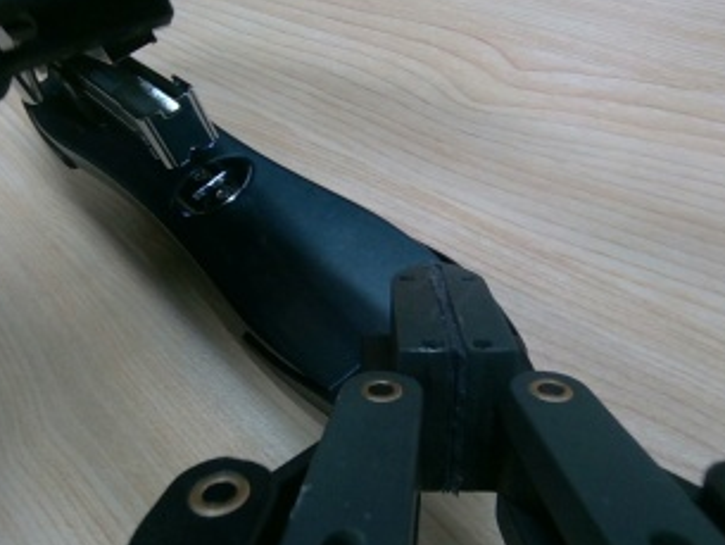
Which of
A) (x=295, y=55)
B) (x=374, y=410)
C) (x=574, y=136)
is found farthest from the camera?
(x=295, y=55)

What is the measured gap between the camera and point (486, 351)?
7.5cm

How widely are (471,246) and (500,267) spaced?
12mm

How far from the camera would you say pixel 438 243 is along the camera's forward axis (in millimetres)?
154

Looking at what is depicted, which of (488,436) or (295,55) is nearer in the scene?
(488,436)

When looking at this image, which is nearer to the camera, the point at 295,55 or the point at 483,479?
the point at 483,479

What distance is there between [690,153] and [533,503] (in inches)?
5.40

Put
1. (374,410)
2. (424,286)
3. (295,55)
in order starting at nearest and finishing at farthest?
(374,410) → (424,286) → (295,55)

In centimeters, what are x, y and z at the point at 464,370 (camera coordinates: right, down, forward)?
(1.5, 1.4, 7.5)

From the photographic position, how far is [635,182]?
15.1cm

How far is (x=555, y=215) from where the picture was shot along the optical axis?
0.151 metres

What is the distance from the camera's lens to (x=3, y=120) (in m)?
0.261

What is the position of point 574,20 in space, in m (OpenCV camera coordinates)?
(0.088, -0.105, 0.210)

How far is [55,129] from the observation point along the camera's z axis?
0.211 metres

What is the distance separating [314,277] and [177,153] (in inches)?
2.21

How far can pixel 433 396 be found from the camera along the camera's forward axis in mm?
76

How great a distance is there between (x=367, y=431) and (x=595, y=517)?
0.026 m

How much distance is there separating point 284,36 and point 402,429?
237mm

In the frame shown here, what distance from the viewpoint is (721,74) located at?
0.562ft

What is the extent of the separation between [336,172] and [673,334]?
0.383ft

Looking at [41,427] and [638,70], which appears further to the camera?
[638,70]

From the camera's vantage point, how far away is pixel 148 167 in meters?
0.178

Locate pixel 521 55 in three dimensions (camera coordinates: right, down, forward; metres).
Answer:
(0.064, -0.086, 0.203)
